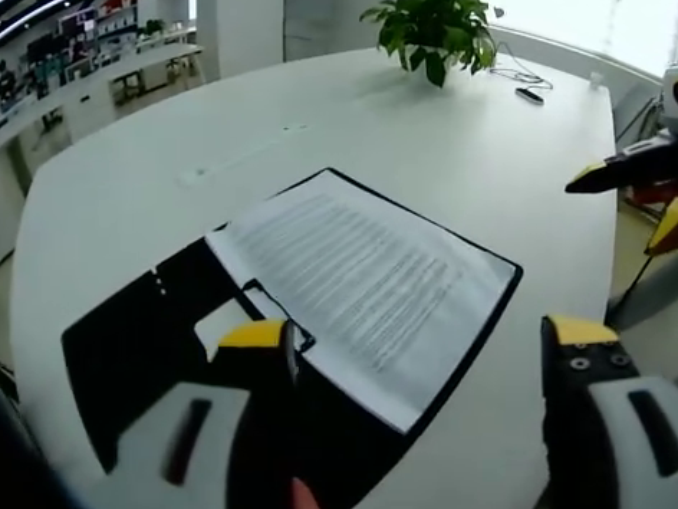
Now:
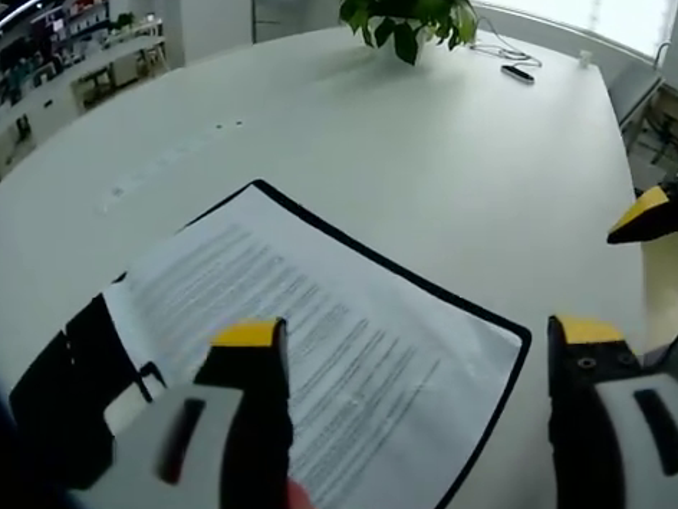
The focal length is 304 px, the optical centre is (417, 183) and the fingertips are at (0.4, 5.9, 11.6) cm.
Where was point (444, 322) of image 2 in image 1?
[465, 252]
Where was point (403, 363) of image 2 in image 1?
[440, 271]
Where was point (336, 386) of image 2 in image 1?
[398, 282]
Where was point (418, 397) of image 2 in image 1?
[450, 290]
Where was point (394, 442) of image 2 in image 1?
[436, 315]
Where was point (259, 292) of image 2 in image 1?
[343, 233]
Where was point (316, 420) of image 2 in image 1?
[386, 302]
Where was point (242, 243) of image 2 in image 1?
[328, 204]
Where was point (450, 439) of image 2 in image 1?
[470, 314]
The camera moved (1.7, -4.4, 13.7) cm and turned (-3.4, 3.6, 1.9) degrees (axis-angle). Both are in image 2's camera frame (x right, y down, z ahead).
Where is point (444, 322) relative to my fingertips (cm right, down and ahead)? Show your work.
Same point in image 1: (465, 252)
Lens distortion: too large to triangulate
Estimated depth ≈ 19.7 cm
Right of the camera ≈ 1.9 cm
Down from the camera ≈ 9.8 cm
From the fingertips = (right, down, depth) − fingertips = (1.9, 9.8, 19.7) − (0.4, 5.9, 11.6) = (1.5, 3.9, 8.1) cm
If I closed now, would that point be between the fingertips? no
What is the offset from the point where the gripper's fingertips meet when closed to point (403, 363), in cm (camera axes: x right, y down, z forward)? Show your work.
Same point in image 1: (440, 271)
Lens distortion: too large to triangulate
Estimated depth ≈ 17.1 cm
Right of the camera ≈ -0.9 cm
Down from the camera ≈ 11.6 cm
From the fingertips = (right, down, depth) − fingertips = (-0.9, 11.6, 17.1) − (0.4, 5.9, 11.6) = (-1.3, 5.7, 5.5) cm
If I closed now, would that point be between the fingertips? no
